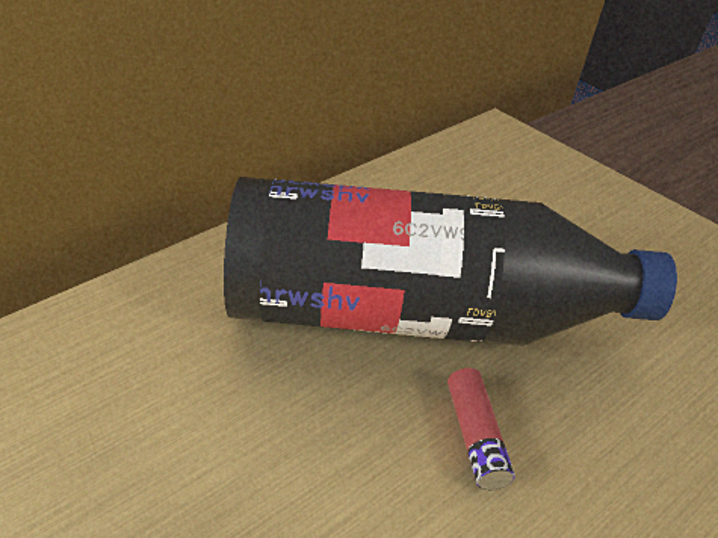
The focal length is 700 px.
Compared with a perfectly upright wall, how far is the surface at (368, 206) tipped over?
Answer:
about 84 degrees
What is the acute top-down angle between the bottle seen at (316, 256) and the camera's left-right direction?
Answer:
about 2 degrees
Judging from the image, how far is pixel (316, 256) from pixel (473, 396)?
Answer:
about 8.4 cm
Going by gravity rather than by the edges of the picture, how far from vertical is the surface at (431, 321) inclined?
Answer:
about 8 degrees
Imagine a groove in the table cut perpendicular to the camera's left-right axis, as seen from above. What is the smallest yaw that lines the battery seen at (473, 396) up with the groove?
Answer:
about 12 degrees
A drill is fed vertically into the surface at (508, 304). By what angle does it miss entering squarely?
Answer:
about 74 degrees
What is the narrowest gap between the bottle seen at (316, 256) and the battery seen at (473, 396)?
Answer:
about 1.5 cm
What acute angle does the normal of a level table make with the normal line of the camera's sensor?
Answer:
about 50 degrees
